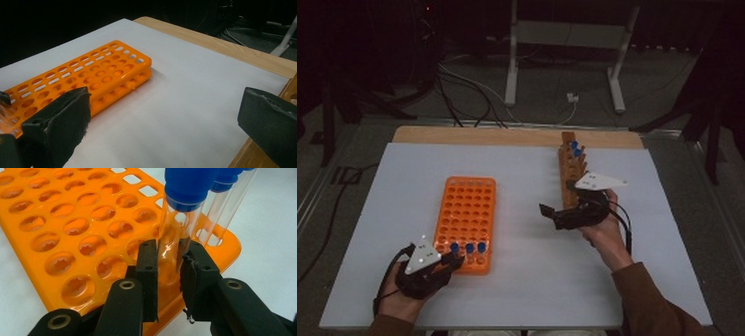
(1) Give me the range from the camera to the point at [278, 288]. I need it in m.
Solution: The z-distance from the camera to the point at [278, 288] is 0.162 m.
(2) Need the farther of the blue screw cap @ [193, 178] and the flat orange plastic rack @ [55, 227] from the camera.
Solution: Measured from the camera, the farther of the blue screw cap @ [193, 178] and the flat orange plastic rack @ [55, 227] is the flat orange plastic rack.
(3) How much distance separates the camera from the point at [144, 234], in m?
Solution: The camera is separated from the point at [144, 234] by 0.131 m.
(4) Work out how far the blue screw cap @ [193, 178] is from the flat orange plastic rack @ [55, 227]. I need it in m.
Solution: The real-world distance between the blue screw cap @ [193, 178] and the flat orange plastic rack @ [55, 227] is approximately 0.112 m.
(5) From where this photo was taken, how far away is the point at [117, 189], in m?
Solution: Seen from the camera, the point at [117, 189] lies at a depth of 0.166 m.
